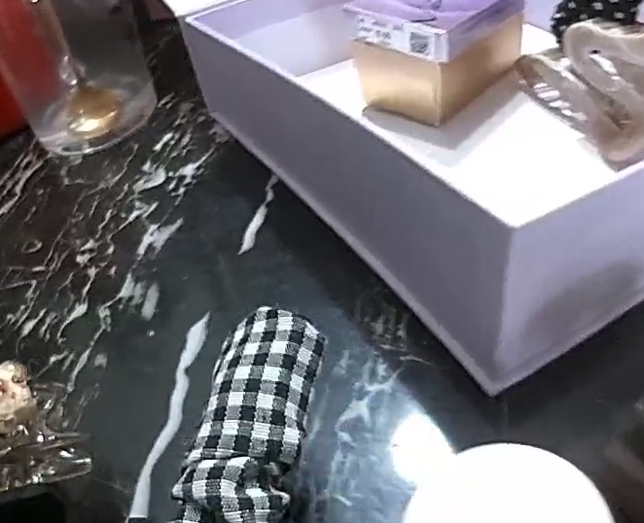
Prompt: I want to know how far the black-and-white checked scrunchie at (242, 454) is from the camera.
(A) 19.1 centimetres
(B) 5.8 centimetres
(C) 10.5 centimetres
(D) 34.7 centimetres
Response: C

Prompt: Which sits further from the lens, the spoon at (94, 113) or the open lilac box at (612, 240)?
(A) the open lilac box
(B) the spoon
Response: B

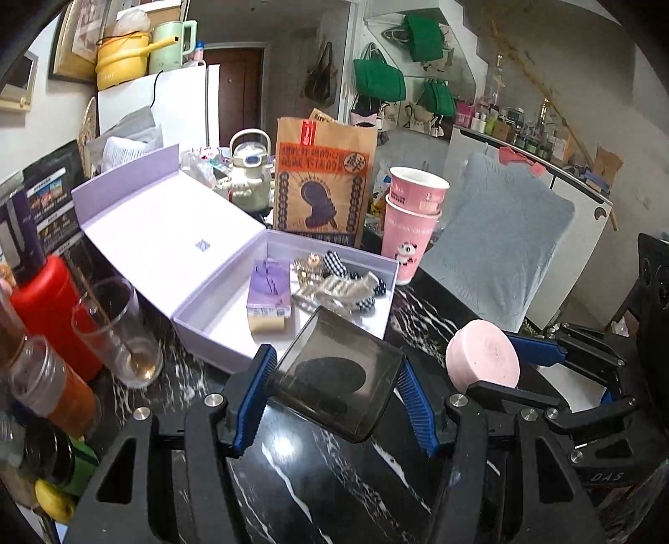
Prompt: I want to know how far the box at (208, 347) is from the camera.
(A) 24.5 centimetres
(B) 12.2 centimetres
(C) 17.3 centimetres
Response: A

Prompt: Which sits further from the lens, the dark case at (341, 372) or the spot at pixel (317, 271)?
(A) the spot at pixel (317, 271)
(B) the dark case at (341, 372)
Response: A

